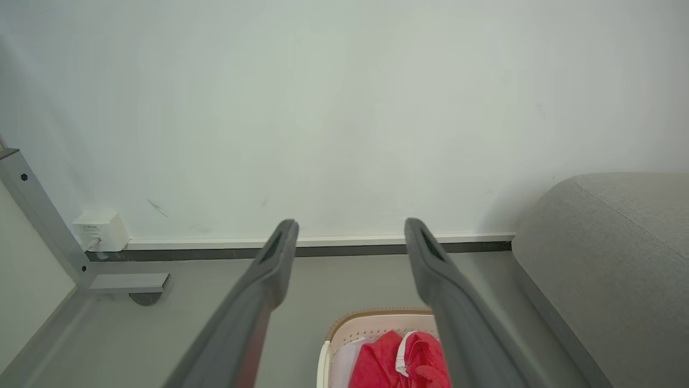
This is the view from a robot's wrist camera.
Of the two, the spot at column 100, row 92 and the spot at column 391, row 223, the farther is the spot at column 391, row 223.
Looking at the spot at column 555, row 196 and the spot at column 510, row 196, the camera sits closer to the spot at column 555, row 196.
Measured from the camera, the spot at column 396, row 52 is 20 inches away.
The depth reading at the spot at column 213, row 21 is 18 inches.
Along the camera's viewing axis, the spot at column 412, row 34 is 19 inches out.
